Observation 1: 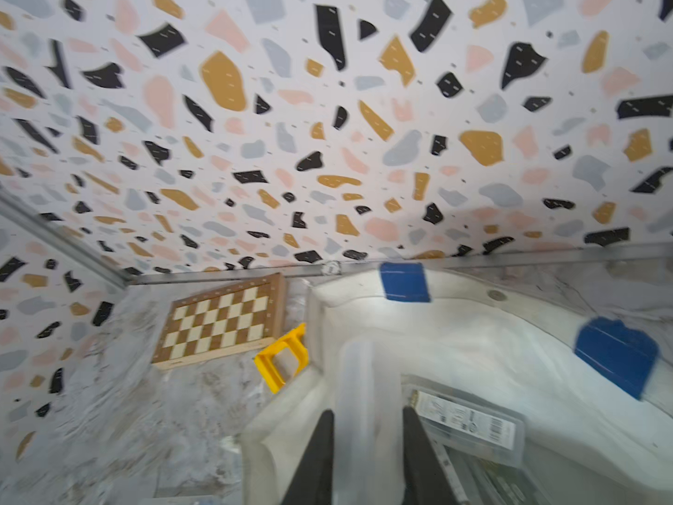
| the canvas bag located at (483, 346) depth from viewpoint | 285 millimeters |
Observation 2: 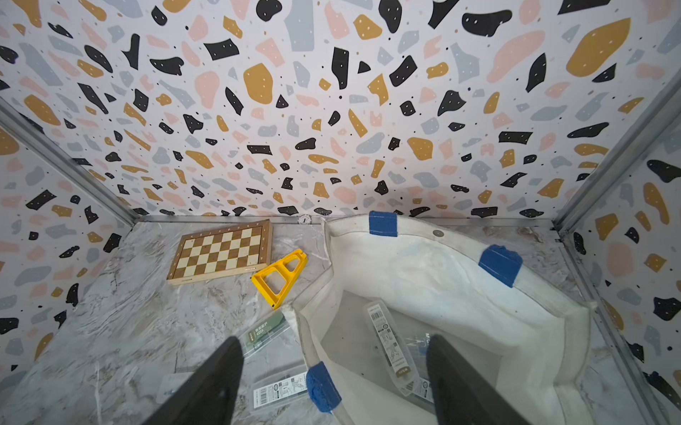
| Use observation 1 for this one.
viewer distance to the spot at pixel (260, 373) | 523 millimeters |
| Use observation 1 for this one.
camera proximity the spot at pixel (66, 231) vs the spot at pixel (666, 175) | the spot at pixel (666, 175) |
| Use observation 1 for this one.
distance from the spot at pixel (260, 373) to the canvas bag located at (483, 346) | 366 millimeters |
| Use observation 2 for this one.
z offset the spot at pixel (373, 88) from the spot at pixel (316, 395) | 182 millimeters |
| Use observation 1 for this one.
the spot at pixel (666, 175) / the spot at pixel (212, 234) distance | 707 millimeters |
